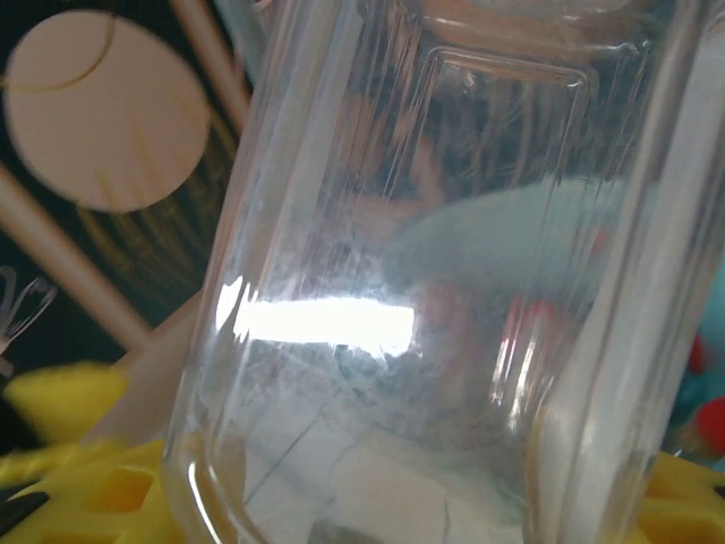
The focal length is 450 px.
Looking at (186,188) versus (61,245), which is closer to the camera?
(61,245)

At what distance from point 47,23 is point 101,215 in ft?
0.77

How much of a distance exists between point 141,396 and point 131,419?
0.128ft

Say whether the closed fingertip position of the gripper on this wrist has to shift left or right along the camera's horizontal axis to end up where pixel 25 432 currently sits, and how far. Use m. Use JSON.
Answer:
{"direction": "left", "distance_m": 0.201}

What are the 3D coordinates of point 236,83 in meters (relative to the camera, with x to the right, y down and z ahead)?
(-0.204, -0.312, 0.719)

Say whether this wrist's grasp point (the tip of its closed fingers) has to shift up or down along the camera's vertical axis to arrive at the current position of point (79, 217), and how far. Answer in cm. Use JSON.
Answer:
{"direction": "up", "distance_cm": 11.5}

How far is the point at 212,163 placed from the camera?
72.4 centimetres

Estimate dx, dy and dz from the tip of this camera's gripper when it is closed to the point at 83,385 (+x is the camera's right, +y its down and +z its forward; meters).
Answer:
(-0.178, 0.034, 0.186)

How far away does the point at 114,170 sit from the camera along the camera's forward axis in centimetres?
62.0

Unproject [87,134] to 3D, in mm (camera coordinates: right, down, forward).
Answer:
(-363, -188, 586)

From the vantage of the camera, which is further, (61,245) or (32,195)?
(61,245)

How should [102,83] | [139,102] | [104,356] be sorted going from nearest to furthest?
1. [102,83]
2. [139,102]
3. [104,356]

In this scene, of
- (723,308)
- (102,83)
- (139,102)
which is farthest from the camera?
(139,102)

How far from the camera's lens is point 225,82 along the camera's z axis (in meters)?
0.71

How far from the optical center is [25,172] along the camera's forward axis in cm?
54.6

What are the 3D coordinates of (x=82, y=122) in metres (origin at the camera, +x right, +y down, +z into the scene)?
(-0.365, -0.200, 0.577)

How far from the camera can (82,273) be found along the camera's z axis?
621 mm

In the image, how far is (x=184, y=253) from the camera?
724 millimetres

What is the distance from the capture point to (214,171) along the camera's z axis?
729mm

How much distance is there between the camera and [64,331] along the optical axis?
619 millimetres

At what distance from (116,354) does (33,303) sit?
13.9 cm

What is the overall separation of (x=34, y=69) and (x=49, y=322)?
0.32 metres

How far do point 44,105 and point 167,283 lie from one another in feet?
0.95

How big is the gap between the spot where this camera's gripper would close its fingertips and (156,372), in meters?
0.73

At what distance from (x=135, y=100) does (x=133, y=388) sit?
17.08 inches

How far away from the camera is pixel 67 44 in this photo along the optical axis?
546 mm

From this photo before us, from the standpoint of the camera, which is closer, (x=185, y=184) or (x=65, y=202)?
(x=65, y=202)
